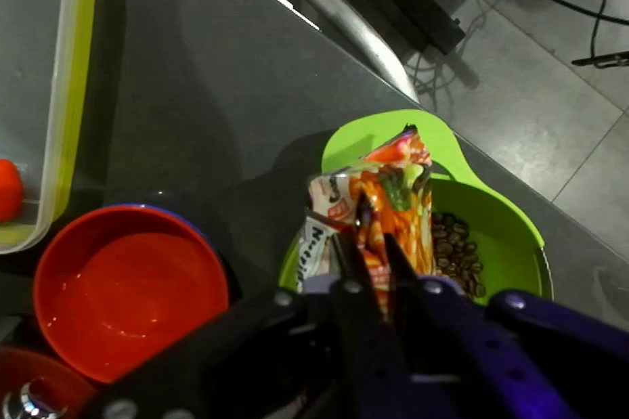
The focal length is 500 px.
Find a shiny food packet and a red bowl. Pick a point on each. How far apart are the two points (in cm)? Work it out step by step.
Shiny food packet: pixel (372, 197), depth ≈ 16.6 cm
Red bowl: pixel (131, 286), depth ≈ 40.5 cm
Gap across the image ≈ 16.4 cm
Depth gap = 40.5 − 16.6 = 23.9 cm
Distance = √(gap across the image² + depth gap²) = √(16.4² + 23.9²) = 29.0 cm
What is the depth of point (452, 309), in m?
0.117
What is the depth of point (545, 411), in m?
0.077
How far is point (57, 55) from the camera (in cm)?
32.0
